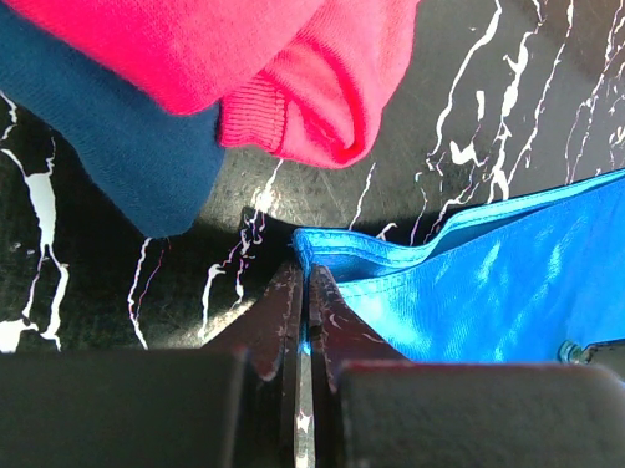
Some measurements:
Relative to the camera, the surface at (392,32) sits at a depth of 128 mm.
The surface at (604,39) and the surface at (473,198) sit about 113 mm from each other.
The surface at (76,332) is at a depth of 119 mm.
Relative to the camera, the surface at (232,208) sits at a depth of 135 mm.
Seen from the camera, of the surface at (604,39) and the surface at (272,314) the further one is the surface at (604,39).
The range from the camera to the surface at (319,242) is 153 mm.
